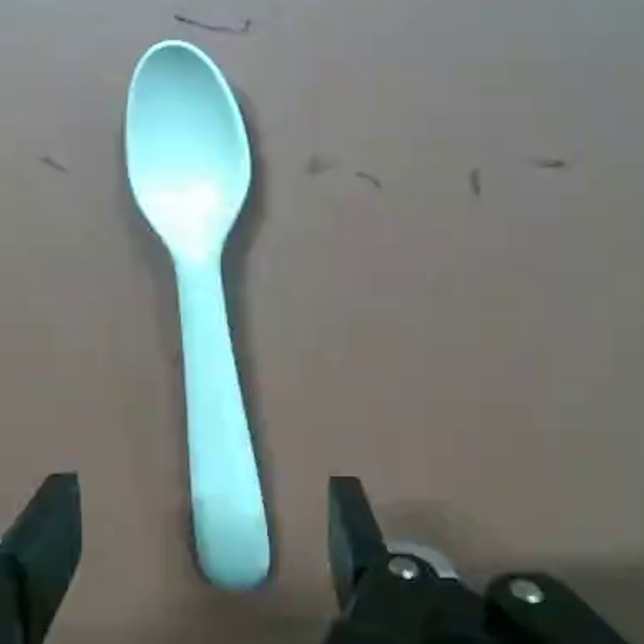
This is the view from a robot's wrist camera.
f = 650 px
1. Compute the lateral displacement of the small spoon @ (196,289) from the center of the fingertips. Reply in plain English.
Compared with the fingertips, the small spoon @ (196,289) sits off to the side by 0.4 cm left.
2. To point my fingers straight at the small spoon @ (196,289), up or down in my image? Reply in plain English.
To be aimed dead at the small spoon @ (196,289), I should move in my camera view up.
